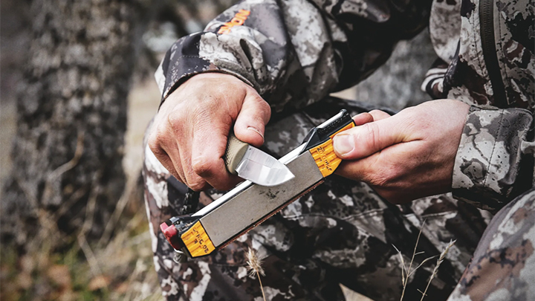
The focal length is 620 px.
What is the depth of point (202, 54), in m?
0.58
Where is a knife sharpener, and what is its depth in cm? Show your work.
Pixel: (258, 196)
Edge pixels: (176, 250), (354, 125)
Size in pixels = sqrt((354 - 176)^2 + (250 - 125)^2) = 218 px
Actual size: about 17.2 cm
Depth = focal length * actual size / size in pixels = 620 * 17.2 / 218 = 48.9 cm
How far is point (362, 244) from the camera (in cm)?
60.7
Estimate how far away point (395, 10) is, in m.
0.65
